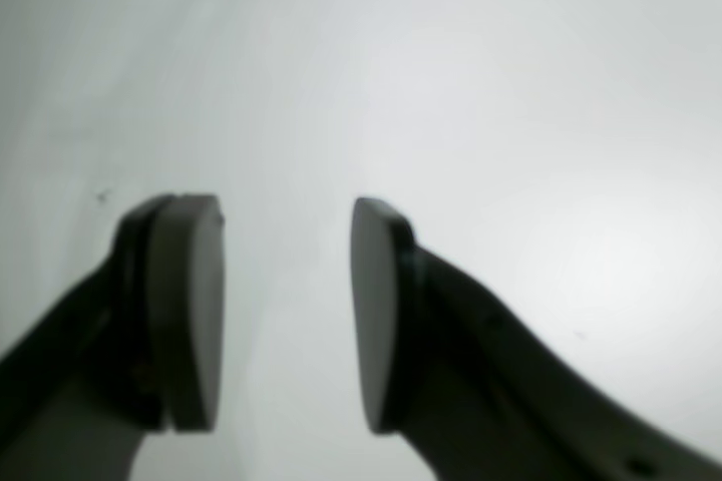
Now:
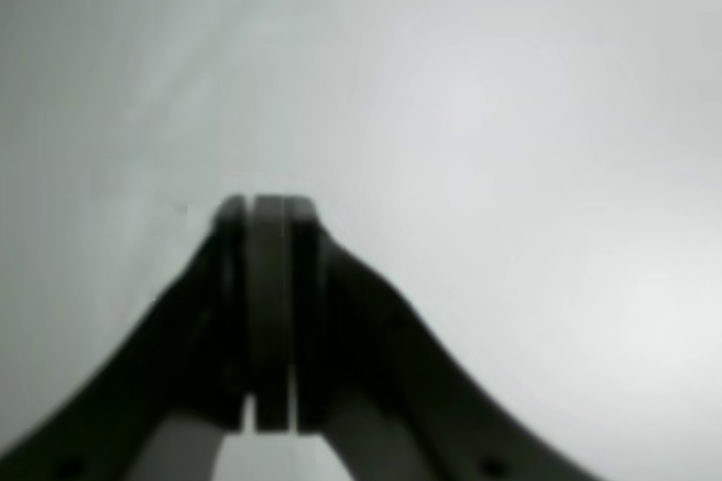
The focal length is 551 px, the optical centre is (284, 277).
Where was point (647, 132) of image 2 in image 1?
[526, 93]
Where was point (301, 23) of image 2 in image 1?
[198, 6]
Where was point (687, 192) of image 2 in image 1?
[564, 146]
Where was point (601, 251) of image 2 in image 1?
[488, 204]
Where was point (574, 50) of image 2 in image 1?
[457, 20]
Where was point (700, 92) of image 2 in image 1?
[573, 53]
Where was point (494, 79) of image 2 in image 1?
[384, 51]
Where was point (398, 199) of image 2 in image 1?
[299, 169]
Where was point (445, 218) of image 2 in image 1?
[344, 184]
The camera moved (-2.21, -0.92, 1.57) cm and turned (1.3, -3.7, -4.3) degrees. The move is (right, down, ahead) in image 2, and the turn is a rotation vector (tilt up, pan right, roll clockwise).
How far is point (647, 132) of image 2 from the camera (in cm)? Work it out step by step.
Same point in image 1: (526, 93)
Lens distortion: small
Corrected for the turn = (526, 93) rotated by (-1.3, 3.7, 4.3) degrees = (581, 122)
Disparity in x = 581 - 647 = -66 px
Pixels from centre = 581 - 284 = 297 px
Depth = (focal length * move right - pixels from centre * move ahead) / disparity = (551 * (-2.21) - 297 * 1.57) / (-66) = (-1217.71 - 466.29) / (-66) = -1684 / (-66) = 25.5 cm
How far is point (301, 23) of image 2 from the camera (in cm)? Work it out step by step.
Same point in image 1: (198, 6)
Lens distortion: small
Corrected for the turn = (198, 6) rotated by (-1.3, 3.7, 4.3) degrees = (255, 19)
Disparity in x = 255 - 301 = -46 px
Pixels from centre = 255 - 284 = -29 px
Depth = (focal length * move right - pixels from centre * move ahead) / disparity = (551 * (-2.21) - (-29) * 1.57) / (-46) = (-1217.71 - (-45.53)) / (-46) = -1172.18 / (-46) = 25.5 cm
